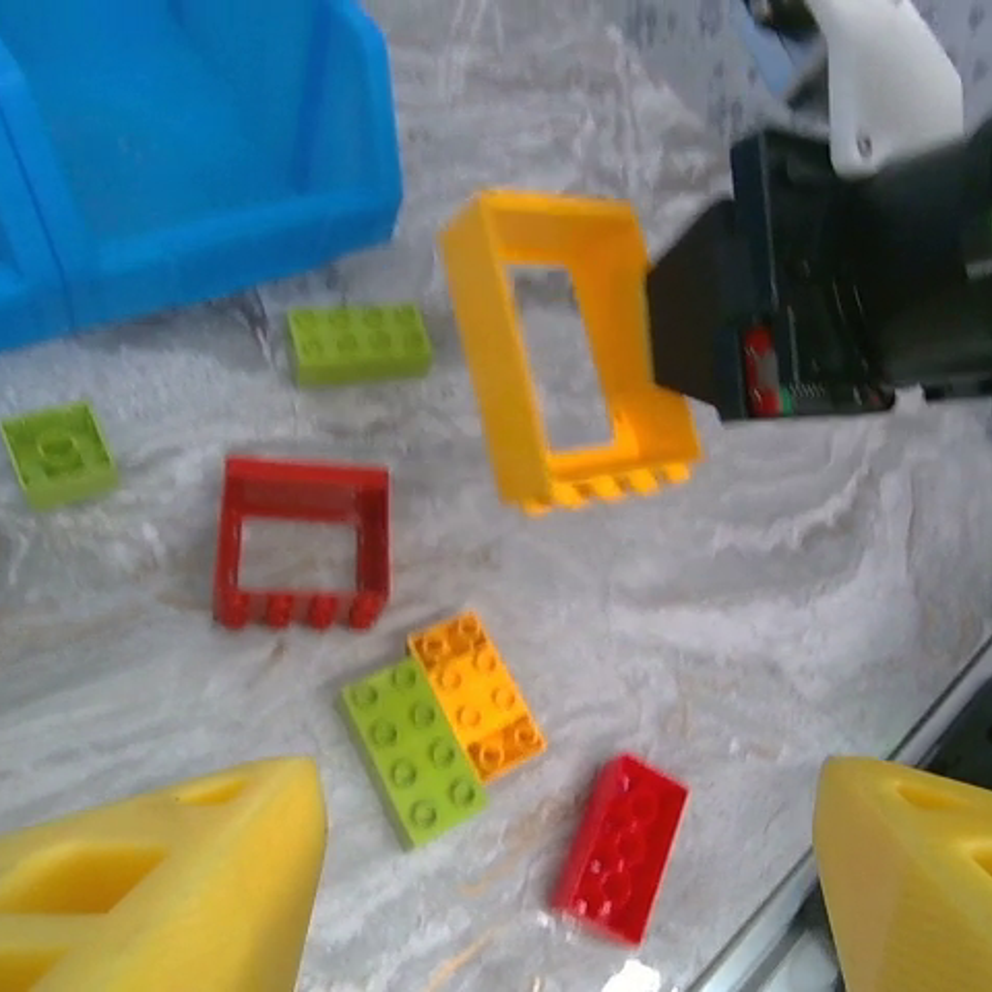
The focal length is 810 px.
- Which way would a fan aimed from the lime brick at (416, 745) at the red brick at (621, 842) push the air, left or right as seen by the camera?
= right
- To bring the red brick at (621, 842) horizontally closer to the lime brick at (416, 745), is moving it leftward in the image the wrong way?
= no
